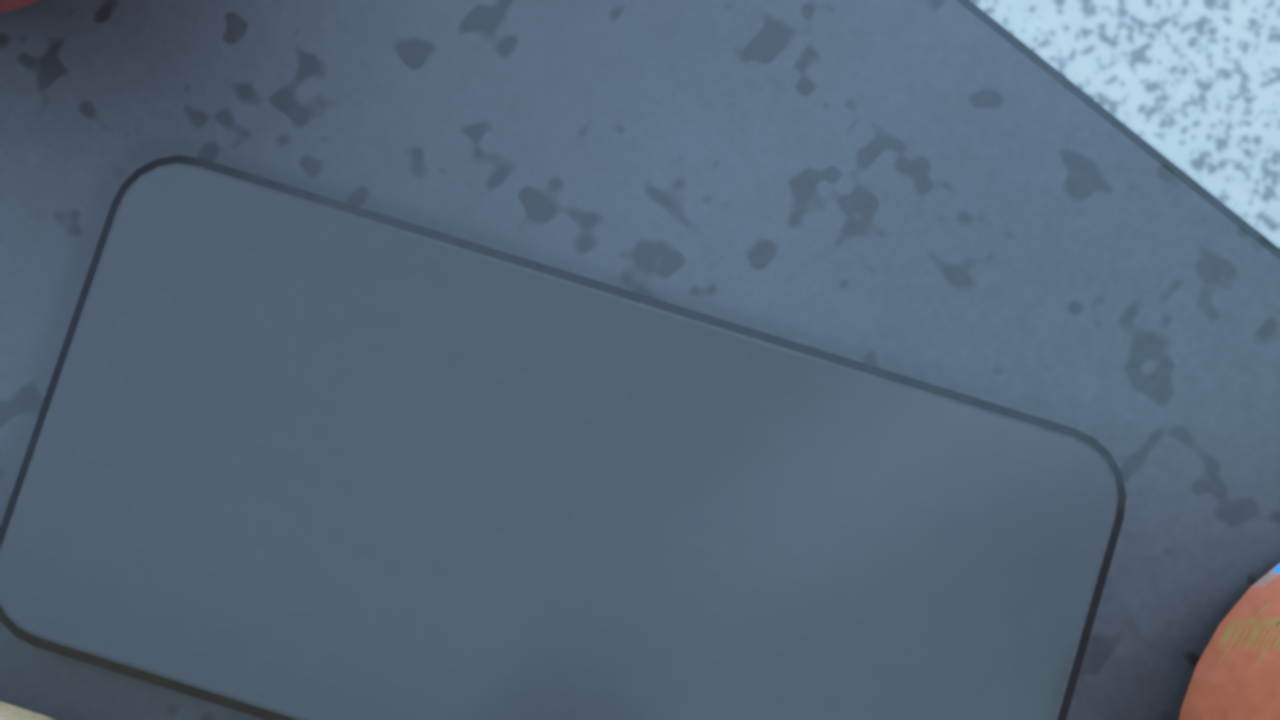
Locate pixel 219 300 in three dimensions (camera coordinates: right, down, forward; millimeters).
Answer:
(-61, -9, 335)

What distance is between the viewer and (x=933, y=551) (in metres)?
0.332

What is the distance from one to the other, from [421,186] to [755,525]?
71 millimetres

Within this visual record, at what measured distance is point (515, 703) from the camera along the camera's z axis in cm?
32.9

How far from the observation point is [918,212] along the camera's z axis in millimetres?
346

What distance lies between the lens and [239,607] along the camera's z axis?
330mm

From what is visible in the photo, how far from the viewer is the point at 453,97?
13.68 inches

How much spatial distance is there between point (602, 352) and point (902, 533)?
0.165 ft

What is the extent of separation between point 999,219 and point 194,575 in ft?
0.424

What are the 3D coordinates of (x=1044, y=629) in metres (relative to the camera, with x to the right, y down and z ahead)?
(0.058, 0.039, 0.331)

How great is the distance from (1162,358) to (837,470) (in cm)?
5.3

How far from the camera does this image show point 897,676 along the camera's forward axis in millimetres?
330

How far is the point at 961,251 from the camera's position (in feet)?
1.133

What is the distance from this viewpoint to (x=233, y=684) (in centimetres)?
32.9

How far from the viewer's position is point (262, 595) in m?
0.331

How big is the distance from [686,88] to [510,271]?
4.0 cm

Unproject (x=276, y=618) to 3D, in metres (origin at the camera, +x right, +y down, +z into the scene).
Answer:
(-0.052, 0.037, 0.330)

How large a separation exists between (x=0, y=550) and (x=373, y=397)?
57mm
